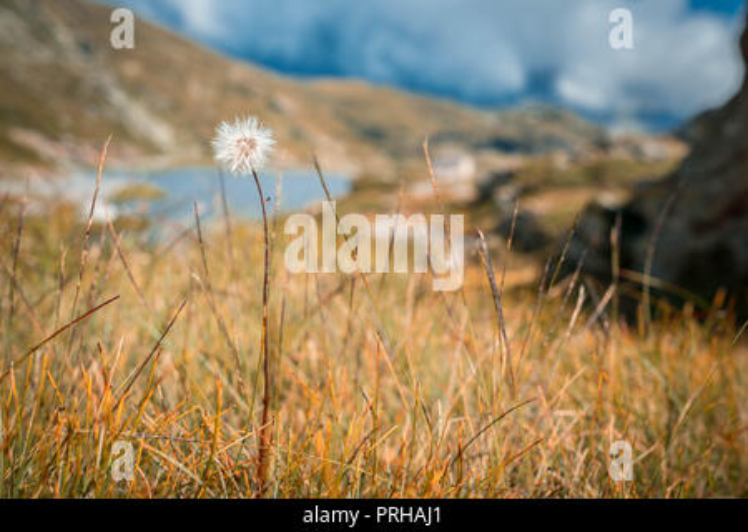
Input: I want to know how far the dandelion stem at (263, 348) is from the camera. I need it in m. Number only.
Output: 0.316
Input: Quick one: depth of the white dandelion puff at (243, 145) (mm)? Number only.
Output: 273
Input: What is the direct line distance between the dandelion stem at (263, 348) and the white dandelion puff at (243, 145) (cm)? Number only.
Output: 13.8
